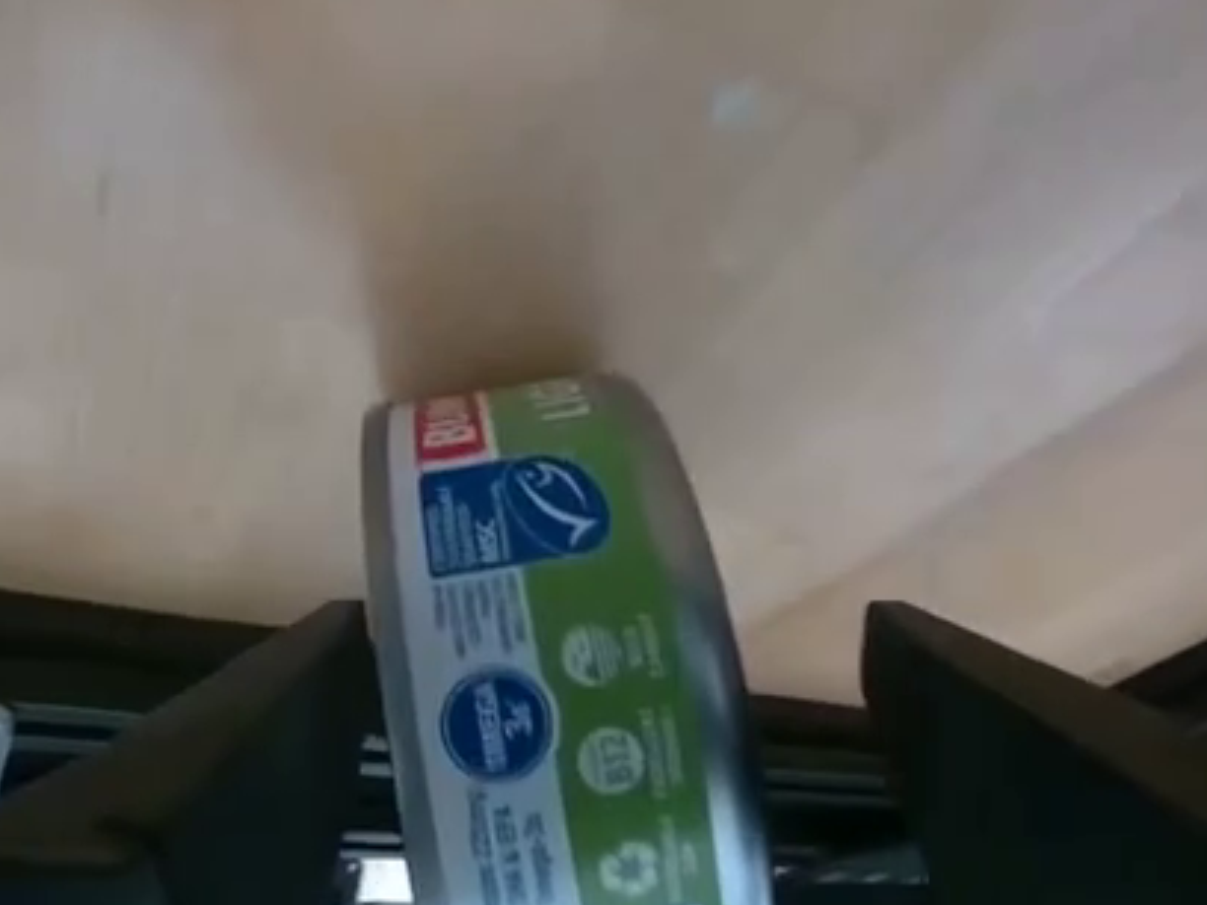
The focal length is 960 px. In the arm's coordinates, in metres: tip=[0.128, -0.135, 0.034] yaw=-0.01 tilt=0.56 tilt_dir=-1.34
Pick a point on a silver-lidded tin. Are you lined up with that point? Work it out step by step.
Silver-lidded tin: pixel (560, 663)
Where the gripper would land: (615, 640)
Offset right in the image ≈ -0.008 m
Offset up in the image ≈ 0.013 m, after correcting for the viewing angle (in raw pixels, the point is below the landing spot)
Image right, in the arm's axes = (cos(yaw), sin(yaw)) = (cos(-0.01), sin(-0.01)) = (1.000, -0.010)
Image up, in the arm's axes = (-sin(yaw), cos(yaw)) = (0.010, 1.000)
Move = offset right × image right + offset up × image up = -0.008 × (1.000, -0.010) + 0.013 × (0.010, 1.000) = (-0.008, 0.013) m
New position = tip + move = (0.128, -0.135) + (-0.008, 0.013) = (0.120, -0.122) m
Distance to move = √((-0.008)² + 0.013²) = 0.015 m
Lined up (within 0.02 m)? 0.015 < 0.02, so yes
